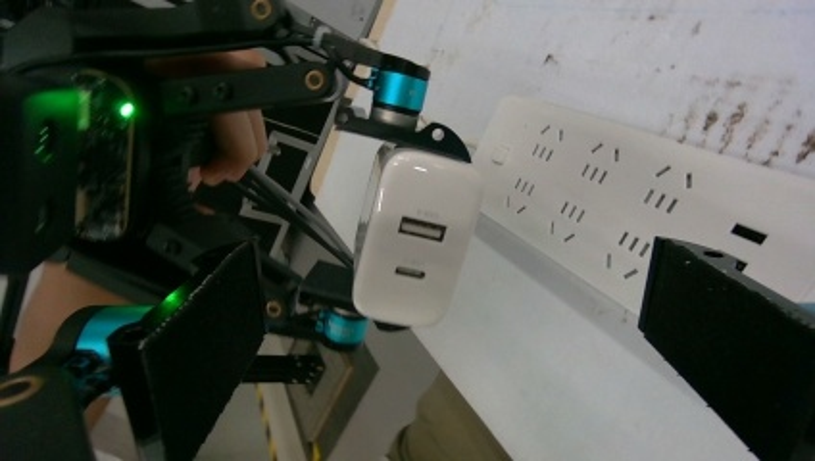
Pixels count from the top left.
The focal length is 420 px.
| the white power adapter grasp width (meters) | 0.023 |
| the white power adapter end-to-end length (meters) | 0.041 |
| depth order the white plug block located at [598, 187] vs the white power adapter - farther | white plug block |
